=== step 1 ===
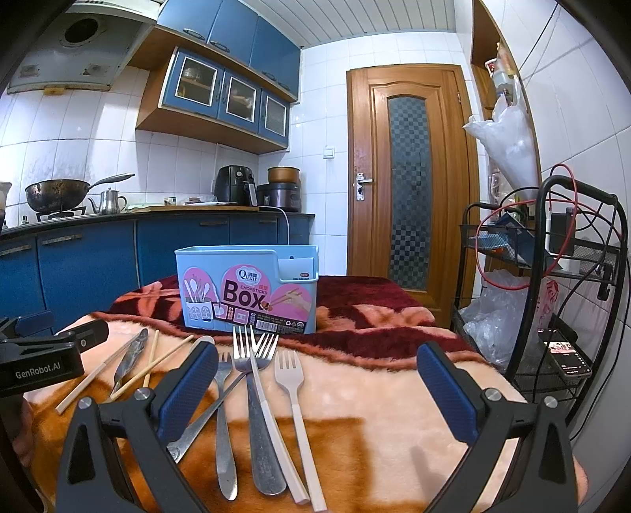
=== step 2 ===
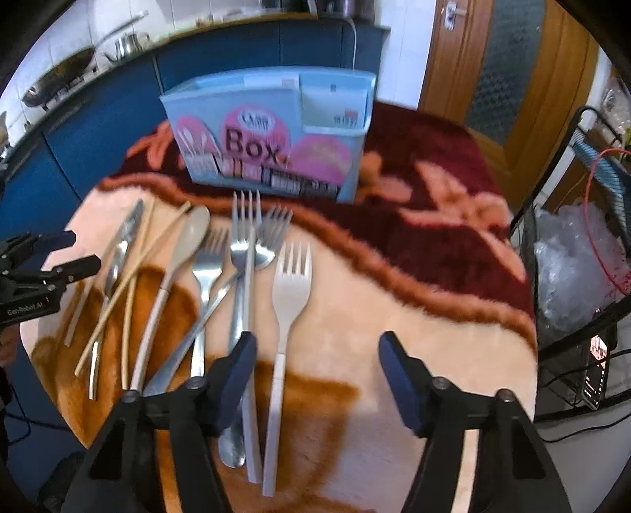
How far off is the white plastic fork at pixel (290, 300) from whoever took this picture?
0.16 m

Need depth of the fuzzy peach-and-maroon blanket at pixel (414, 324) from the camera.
0.15 m

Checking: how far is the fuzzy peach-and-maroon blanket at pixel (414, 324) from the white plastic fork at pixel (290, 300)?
0.08 m

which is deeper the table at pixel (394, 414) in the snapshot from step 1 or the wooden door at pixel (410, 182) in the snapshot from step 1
The wooden door

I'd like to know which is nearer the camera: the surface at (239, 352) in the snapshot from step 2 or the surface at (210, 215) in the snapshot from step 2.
The surface at (239, 352) in the snapshot from step 2

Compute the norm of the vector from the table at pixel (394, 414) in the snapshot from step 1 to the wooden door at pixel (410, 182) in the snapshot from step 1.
1.46 m

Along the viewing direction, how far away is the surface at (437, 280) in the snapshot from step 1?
1.39 m

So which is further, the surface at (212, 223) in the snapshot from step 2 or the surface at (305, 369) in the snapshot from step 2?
The surface at (212, 223) in the snapshot from step 2

